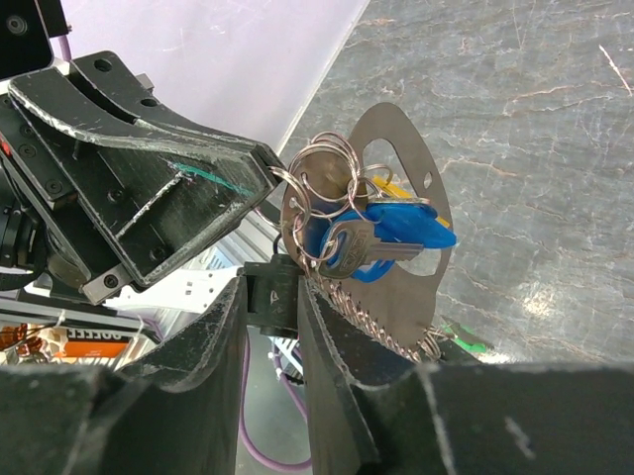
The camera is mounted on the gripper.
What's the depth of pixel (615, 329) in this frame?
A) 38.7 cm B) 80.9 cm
A
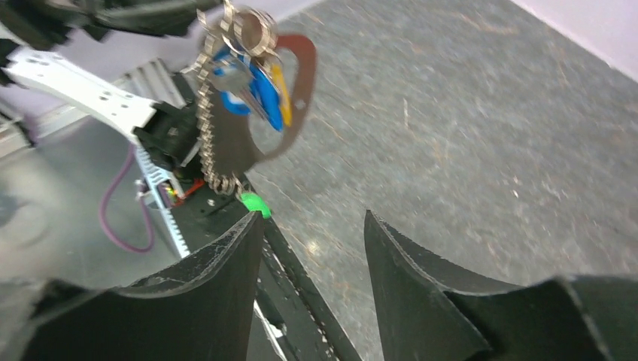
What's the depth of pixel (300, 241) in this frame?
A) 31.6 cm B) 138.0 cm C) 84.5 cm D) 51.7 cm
D
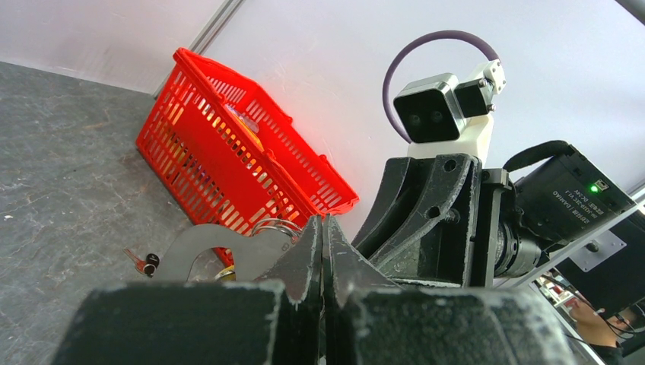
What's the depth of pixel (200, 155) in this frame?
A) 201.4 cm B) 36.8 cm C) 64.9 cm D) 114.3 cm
C
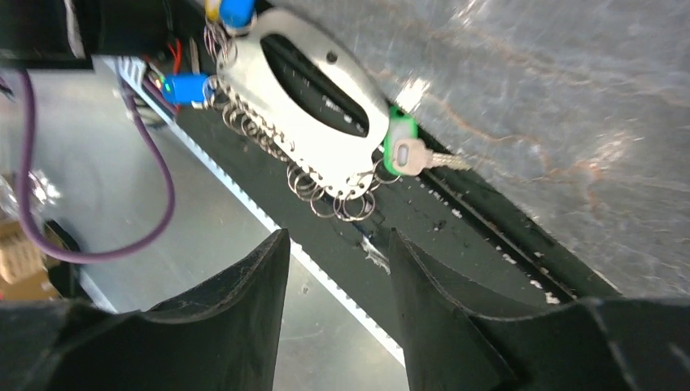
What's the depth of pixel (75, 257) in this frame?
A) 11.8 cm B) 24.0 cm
B
